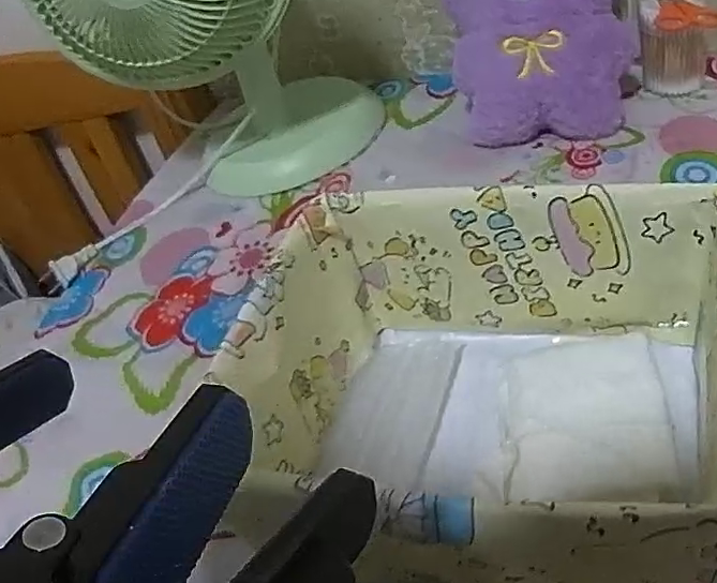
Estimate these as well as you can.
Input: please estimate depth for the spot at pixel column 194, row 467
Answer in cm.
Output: 9.9
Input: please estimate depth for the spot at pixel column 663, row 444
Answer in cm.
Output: 25.1
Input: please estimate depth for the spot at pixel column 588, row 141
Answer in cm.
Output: 45.8
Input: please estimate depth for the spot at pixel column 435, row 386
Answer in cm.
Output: 32.7
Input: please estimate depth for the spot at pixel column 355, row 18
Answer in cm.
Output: 59.9
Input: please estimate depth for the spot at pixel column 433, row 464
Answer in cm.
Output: 29.5
